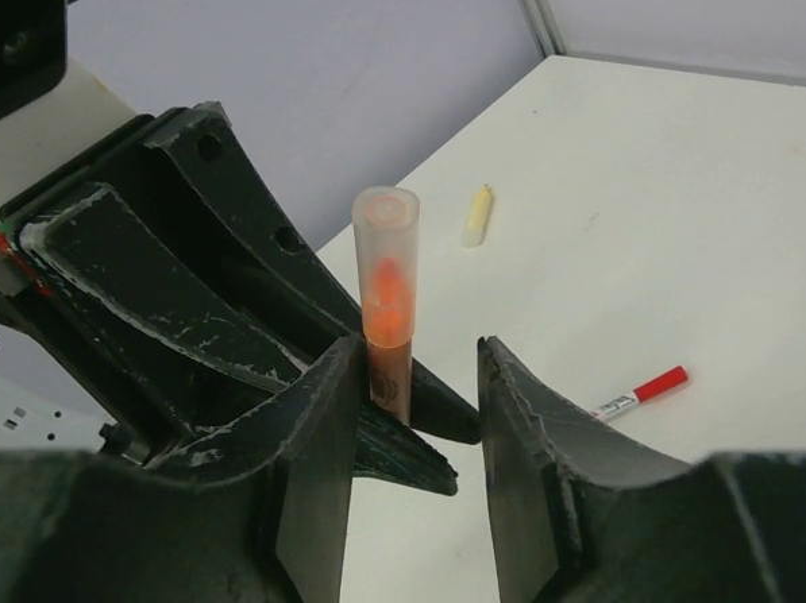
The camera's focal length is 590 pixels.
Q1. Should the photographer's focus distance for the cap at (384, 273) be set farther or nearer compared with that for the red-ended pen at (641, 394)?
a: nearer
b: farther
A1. a

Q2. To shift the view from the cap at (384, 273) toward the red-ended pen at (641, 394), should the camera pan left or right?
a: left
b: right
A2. b

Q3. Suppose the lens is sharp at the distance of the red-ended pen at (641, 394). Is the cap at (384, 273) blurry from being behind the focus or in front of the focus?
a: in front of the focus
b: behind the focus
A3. a

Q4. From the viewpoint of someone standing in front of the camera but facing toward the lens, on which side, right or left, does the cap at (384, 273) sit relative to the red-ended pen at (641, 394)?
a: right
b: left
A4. a

